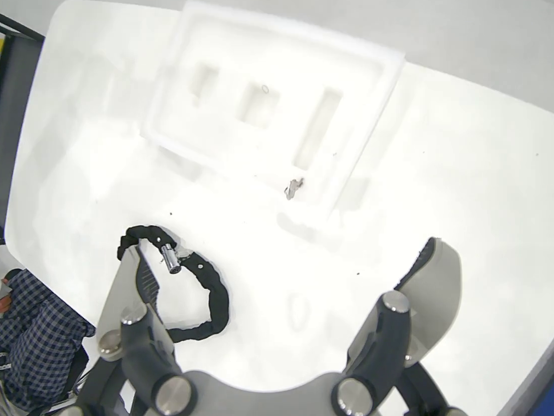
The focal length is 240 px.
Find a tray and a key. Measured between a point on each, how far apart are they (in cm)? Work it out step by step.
Tray: pixel (288, 28), depth ≈ 28.2 cm
Key: pixel (294, 187), depth ≈ 29.6 cm
Difference in the image plane ≈ 19.5 cm
Depth difference = 29.6 − 28.2 = 1.4 cm
Straight-line distance = √(difference in the image plane² + depth difference²) = √(19.5² + 1.4²) = 19.6 cm
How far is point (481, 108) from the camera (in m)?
0.257
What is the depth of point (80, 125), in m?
0.447
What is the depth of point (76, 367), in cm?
73.0
